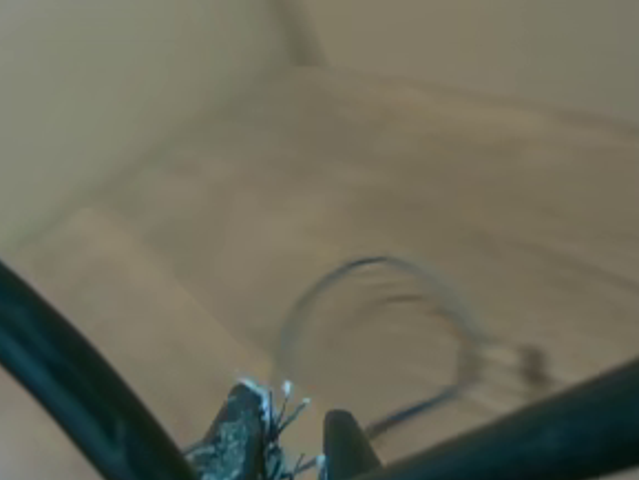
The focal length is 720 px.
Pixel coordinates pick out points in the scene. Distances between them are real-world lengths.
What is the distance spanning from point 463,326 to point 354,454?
0.471 m

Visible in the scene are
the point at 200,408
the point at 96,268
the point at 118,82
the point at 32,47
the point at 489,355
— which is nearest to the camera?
the point at 489,355

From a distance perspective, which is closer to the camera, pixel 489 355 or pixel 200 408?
pixel 489 355

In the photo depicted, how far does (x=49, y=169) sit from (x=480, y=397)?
0.719 metres

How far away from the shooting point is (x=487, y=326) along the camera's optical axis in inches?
20.83

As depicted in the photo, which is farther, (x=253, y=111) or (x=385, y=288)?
(x=253, y=111)

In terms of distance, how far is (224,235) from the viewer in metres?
0.780

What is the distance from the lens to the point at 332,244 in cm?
68.9

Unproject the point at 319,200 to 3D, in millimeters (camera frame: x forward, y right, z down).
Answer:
(763, 0, -43)

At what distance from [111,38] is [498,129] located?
0.553 metres

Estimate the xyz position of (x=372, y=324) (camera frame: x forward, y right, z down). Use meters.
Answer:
(0.579, 0.042, 0.066)

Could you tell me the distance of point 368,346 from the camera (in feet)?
1.839

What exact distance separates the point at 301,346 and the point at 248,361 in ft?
0.154

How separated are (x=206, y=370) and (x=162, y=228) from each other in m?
0.285

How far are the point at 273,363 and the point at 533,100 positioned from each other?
38.3cm

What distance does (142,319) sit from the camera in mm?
711

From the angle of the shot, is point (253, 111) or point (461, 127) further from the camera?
point (253, 111)

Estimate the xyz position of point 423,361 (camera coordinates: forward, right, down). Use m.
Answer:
(0.526, 0.074, 0.086)

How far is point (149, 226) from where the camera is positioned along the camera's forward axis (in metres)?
0.864

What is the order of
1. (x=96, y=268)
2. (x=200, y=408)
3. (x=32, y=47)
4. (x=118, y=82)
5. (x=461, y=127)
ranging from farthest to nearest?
(x=118, y=82)
(x=32, y=47)
(x=96, y=268)
(x=461, y=127)
(x=200, y=408)

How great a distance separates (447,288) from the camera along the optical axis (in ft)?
1.889

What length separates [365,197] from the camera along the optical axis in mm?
732

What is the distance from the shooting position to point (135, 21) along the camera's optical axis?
98.0cm
